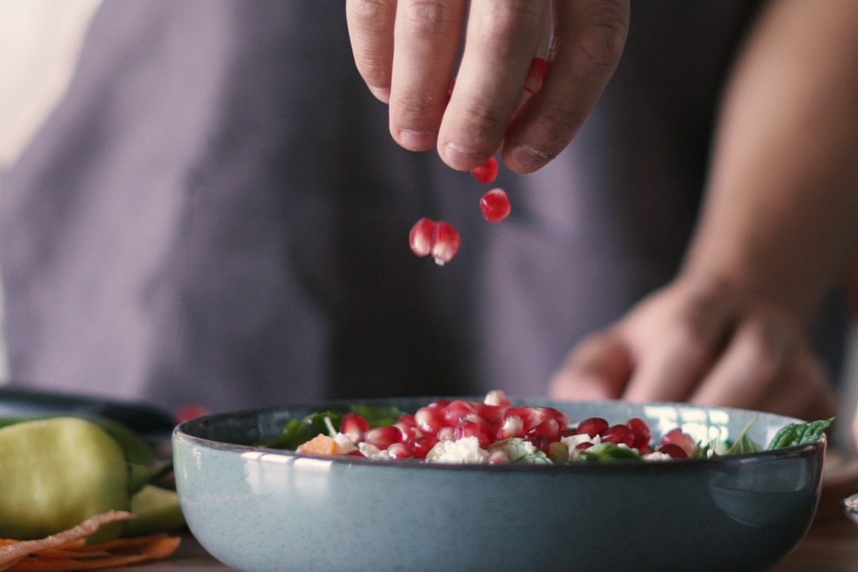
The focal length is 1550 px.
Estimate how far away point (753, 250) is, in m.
0.975
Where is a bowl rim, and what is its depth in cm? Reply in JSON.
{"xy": [492, 467], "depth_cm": 48.5}
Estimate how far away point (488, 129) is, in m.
0.546
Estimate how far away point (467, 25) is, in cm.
54.1
